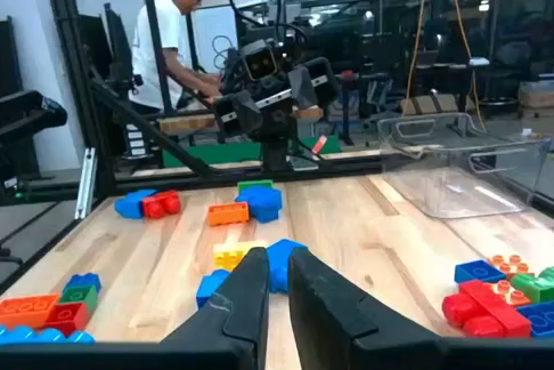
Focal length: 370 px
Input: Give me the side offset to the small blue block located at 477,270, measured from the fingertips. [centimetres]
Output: Right: 21.9 centimetres.
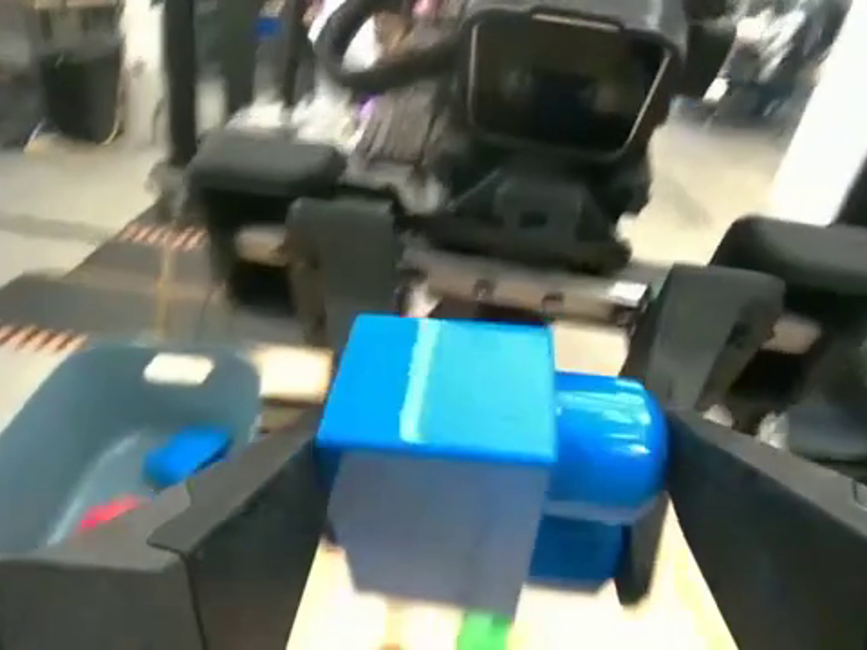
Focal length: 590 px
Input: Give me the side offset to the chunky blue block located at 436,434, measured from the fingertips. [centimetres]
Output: Left: 1.2 centimetres.
